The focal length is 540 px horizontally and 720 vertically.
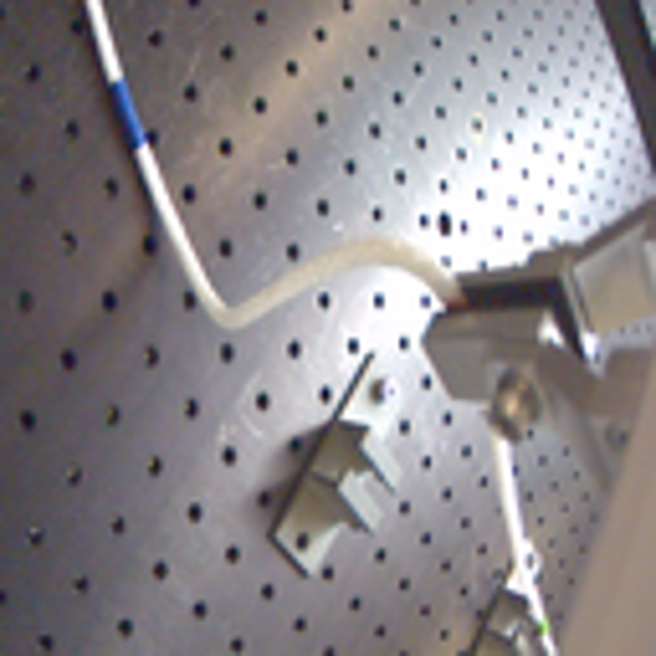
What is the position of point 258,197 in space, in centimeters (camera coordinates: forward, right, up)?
(26.0, -3.6, 5.0)

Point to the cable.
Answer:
(243, 310)

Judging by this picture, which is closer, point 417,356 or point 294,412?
point 294,412

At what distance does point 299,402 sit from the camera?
0.258 m

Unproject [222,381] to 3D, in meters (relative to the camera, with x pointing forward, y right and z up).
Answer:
(0.235, -0.049, -0.017)

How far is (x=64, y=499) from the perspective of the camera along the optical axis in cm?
19.4

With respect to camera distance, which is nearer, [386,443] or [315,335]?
[315,335]

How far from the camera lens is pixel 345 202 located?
274mm

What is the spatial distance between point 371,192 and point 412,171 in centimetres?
3.3

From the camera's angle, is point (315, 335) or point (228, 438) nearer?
point (228, 438)

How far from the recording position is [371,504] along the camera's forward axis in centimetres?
24.6

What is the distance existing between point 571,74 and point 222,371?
360 mm

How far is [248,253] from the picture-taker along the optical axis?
0.794 feet

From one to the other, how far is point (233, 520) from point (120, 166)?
0.416 feet

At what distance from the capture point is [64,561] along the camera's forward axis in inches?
7.58

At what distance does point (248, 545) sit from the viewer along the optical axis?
24.2 cm

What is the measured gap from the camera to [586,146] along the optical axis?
432 millimetres

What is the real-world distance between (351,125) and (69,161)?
144 mm
